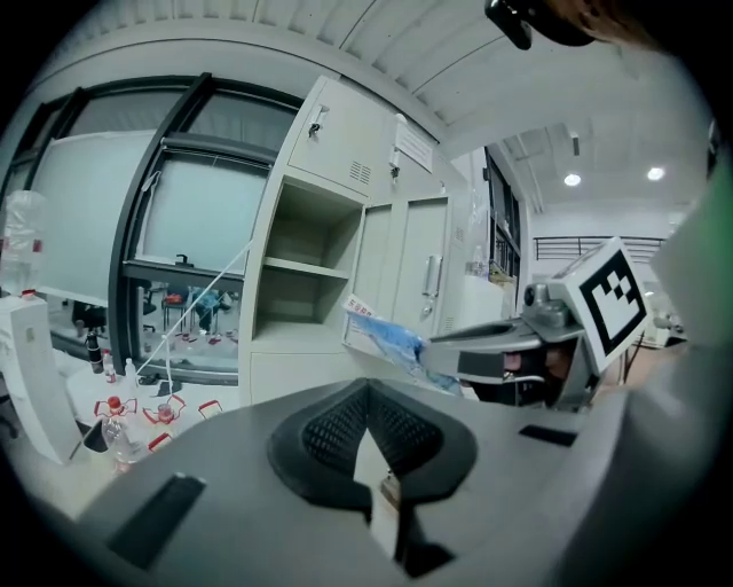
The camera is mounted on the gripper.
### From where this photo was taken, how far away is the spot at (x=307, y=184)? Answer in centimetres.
The depth is 40.3 cm.

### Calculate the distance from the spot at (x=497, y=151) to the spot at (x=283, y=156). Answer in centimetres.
Roughly 496.6 cm.

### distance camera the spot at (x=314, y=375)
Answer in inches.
About 17.9 in from the camera.

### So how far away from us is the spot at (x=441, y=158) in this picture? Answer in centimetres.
Looks like 68.9 cm.

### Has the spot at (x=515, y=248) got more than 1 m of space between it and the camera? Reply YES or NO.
YES.

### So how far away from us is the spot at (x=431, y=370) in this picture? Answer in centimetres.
About 14.4 cm from the camera.

